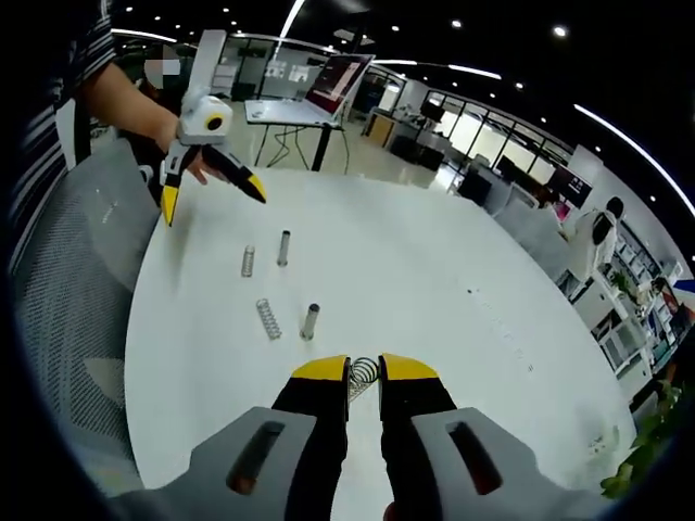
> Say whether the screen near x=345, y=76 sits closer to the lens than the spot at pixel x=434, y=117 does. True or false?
true
